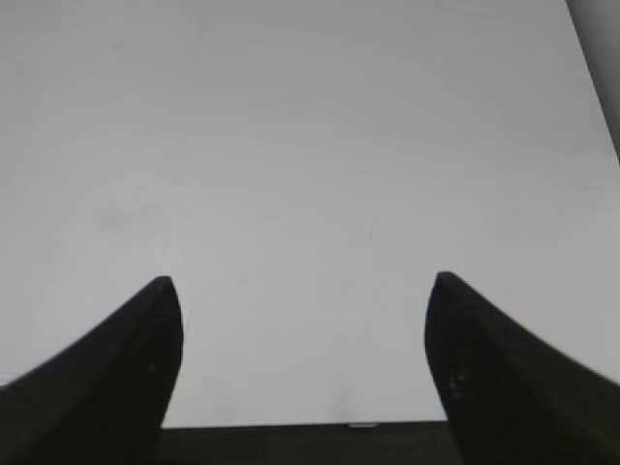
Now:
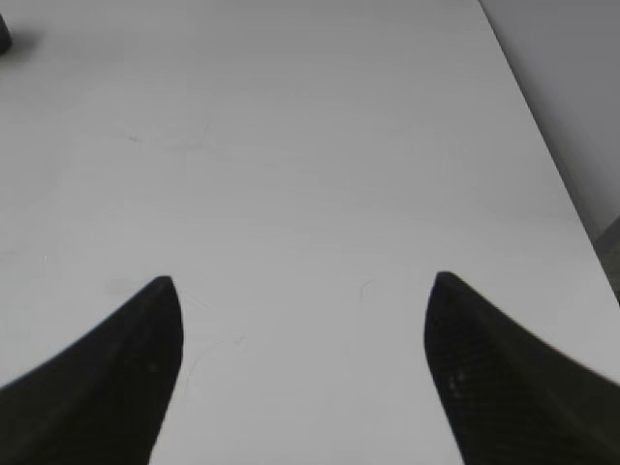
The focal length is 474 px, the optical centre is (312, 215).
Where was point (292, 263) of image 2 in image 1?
[296, 197]
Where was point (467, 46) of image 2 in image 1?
out of view
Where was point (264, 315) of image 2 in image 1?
[267, 254]
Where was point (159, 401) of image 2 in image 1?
on the gripper
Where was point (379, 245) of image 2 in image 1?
[391, 177]
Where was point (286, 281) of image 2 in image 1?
[290, 217]
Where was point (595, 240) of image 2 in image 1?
out of view
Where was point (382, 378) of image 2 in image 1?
[389, 321]
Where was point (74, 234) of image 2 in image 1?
[58, 163]
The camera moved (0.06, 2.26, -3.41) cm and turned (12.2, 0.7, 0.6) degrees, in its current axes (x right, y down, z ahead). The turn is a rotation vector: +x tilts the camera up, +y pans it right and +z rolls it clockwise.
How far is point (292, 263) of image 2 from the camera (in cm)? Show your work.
In image 1: (296, 197)
Lens distortion: small
Corrected for the turn = (296, 197) rotated by (-12.2, -0.7, -0.6) degrees = (290, 299)
Shift in y = 299 - 263 = 36 px
Pixels from centre = 299 - 215 = 84 px
Depth = (focal length * move down - pixels from centre * move ahead) / shift = (474 * 2.26 - 84 * (-3.41)) / 36 = (1071.24 - (-286.44)) / 36 = 1357.68 / 36 = 37.7 cm
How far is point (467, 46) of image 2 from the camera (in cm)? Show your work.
In image 1: out of view, so can't triangulate
Depth ~ 57.3 cm
